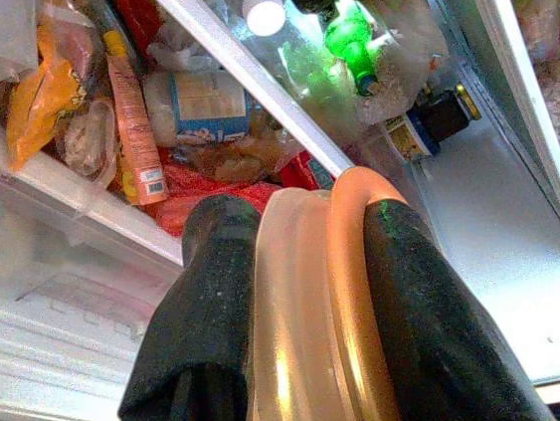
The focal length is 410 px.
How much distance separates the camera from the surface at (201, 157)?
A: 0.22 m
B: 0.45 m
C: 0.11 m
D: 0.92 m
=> B: 0.45 m
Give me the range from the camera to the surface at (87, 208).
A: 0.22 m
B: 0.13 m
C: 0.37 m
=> C: 0.37 m
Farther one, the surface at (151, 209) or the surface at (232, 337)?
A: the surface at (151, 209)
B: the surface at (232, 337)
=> A: the surface at (151, 209)
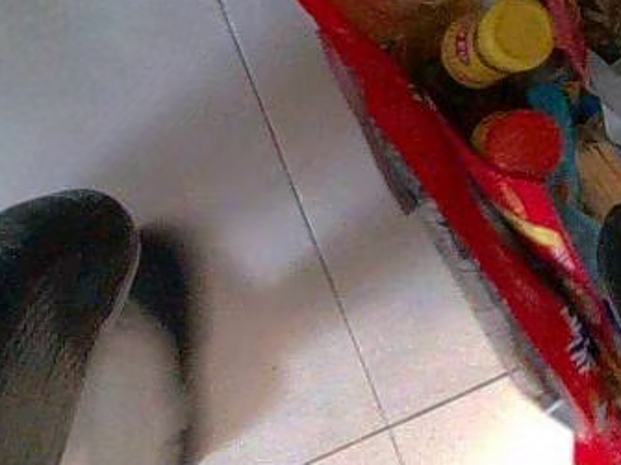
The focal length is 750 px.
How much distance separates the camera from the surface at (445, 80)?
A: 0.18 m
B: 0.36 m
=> B: 0.36 m
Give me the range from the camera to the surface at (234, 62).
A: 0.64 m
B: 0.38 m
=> A: 0.64 m
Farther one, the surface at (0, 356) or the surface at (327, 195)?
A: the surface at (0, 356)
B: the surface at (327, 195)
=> B: the surface at (327, 195)
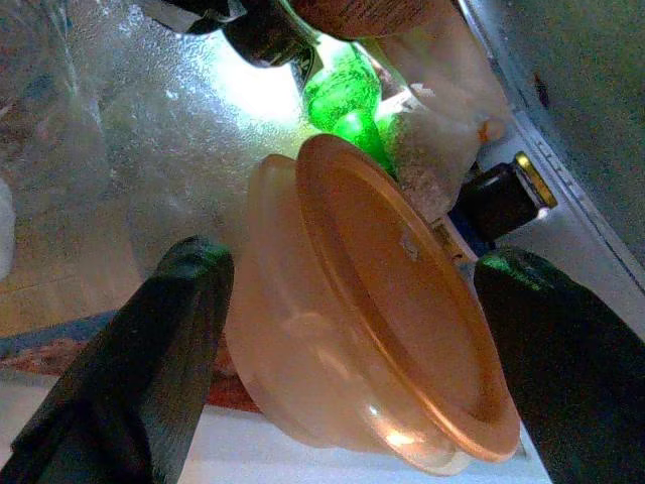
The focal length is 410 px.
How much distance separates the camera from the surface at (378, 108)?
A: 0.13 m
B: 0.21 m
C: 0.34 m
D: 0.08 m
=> C: 0.34 m
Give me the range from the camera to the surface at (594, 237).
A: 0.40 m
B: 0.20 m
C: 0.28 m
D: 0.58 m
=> A: 0.40 m
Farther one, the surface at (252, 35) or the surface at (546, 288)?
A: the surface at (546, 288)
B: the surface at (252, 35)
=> B: the surface at (252, 35)
